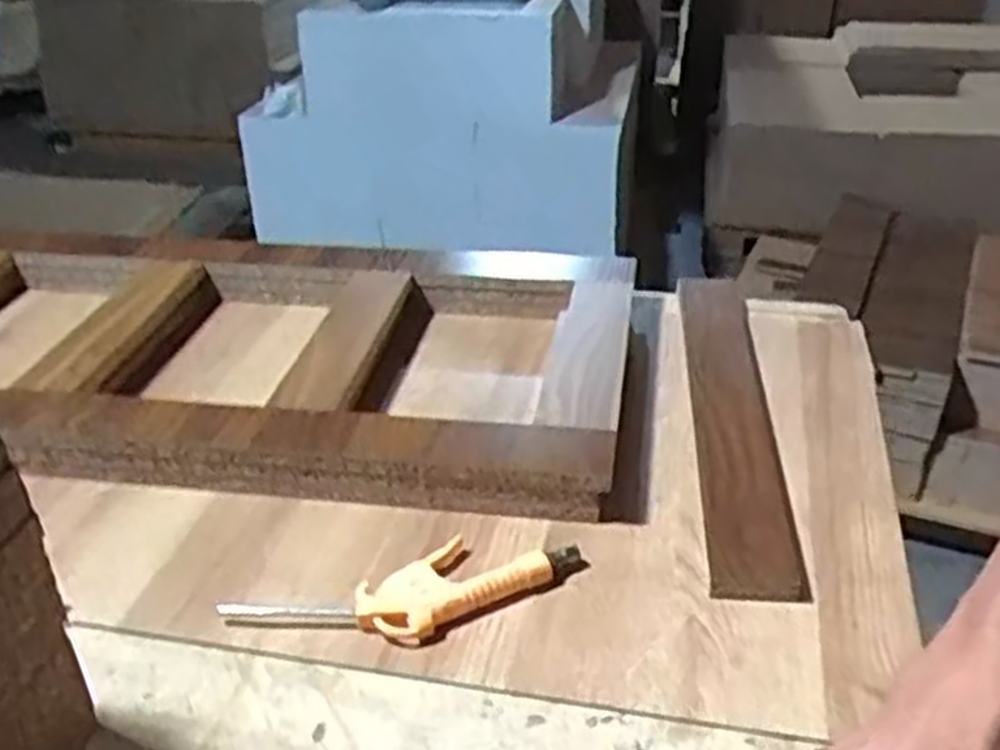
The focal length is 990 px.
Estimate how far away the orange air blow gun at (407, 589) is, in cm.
67.4
